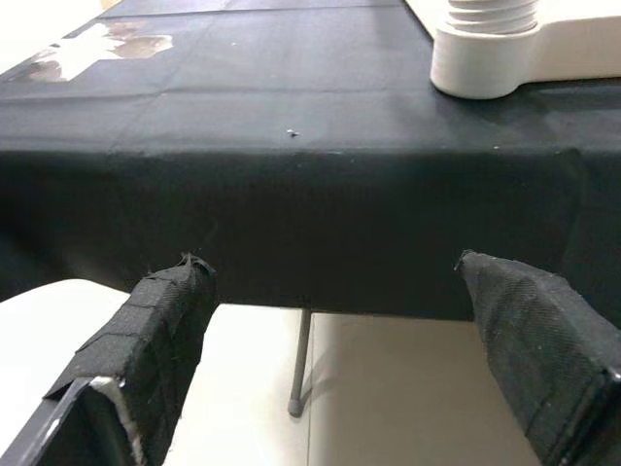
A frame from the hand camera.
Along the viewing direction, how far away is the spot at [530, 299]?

0.075 m

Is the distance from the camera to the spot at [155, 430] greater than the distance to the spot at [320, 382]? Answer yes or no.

No

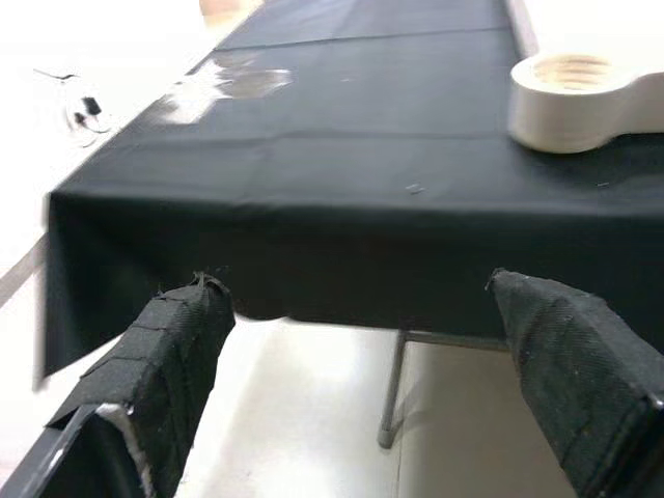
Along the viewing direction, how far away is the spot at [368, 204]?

0.239 m

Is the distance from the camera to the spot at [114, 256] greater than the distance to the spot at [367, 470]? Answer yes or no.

No

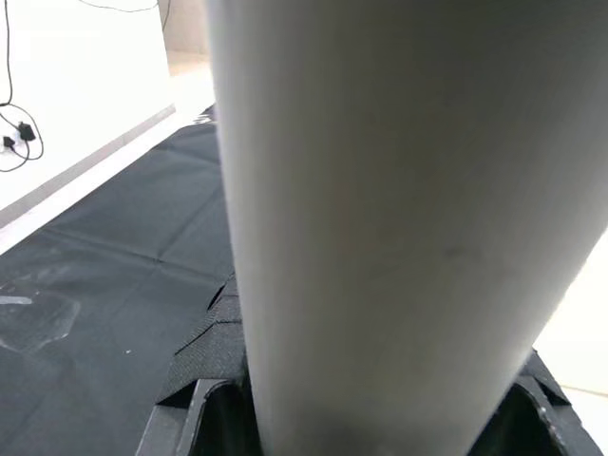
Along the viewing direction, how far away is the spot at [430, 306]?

0.049 m

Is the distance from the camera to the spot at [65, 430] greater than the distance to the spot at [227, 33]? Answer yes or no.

Yes

